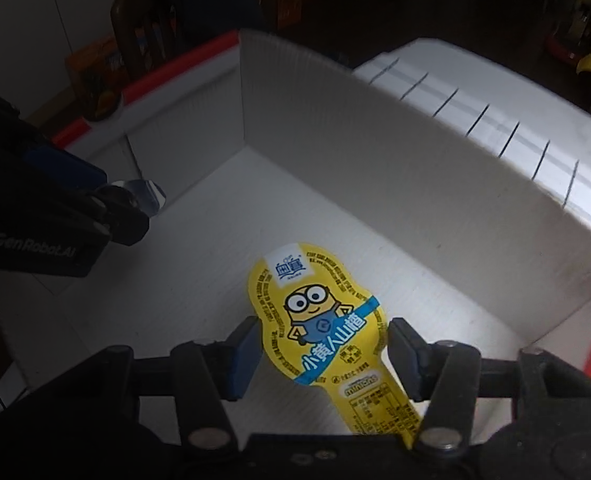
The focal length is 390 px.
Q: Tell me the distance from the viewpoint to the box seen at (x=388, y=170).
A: 0.232 m
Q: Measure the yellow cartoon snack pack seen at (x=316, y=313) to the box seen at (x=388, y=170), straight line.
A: 0.115 m
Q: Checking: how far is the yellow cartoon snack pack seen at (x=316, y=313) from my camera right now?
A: 0.155 m
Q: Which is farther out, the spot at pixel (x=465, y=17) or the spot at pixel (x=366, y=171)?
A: The spot at pixel (x=465, y=17)
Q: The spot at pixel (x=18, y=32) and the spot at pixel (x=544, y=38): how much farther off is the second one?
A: 0.799 m
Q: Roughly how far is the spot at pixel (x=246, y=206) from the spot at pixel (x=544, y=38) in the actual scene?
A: 2.651 m
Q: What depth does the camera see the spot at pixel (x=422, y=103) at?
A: 0.361 m
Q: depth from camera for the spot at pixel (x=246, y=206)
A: 0.289 m
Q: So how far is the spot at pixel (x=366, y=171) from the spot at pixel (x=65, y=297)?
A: 0.229 m
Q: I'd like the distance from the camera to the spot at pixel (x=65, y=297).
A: 0.248 m
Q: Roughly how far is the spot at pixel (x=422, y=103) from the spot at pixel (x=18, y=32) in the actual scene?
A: 1.634 m
